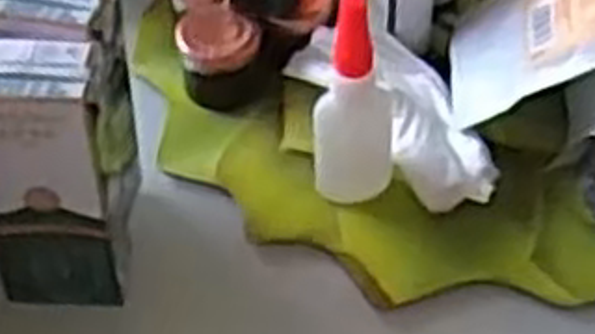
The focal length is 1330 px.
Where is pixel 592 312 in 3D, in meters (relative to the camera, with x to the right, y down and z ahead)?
(0.139, 0.069, 0.624)

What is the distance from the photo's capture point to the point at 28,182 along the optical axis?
0.578m

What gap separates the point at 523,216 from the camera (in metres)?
0.652

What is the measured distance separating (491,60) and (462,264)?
107mm

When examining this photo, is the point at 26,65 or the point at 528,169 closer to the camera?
the point at 26,65

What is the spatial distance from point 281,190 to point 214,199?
33 millimetres

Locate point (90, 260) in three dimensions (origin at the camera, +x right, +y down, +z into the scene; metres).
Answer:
(-0.094, 0.042, 0.614)

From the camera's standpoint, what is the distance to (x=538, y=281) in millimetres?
629

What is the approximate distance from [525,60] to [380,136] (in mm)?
83

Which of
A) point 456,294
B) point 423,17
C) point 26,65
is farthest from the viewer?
point 423,17

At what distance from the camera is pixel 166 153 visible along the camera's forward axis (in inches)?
26.85

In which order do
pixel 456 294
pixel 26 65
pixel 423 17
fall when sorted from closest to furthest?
pixel 26 65 → pixel 456 294 → pixel 423 17

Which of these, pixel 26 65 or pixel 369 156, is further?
pixel 369 156

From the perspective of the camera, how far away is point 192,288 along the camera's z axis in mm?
640

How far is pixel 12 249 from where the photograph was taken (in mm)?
614

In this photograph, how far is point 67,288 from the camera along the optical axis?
2.047 feet

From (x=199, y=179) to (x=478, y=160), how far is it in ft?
0.458

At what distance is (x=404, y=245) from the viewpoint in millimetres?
641

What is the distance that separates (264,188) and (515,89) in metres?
0.134

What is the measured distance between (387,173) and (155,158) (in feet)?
0.396

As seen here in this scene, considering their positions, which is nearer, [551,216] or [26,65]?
[26,65]

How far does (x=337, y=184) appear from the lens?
642 mm

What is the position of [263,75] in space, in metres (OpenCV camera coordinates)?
(-0.019, -0.050, 0.718)
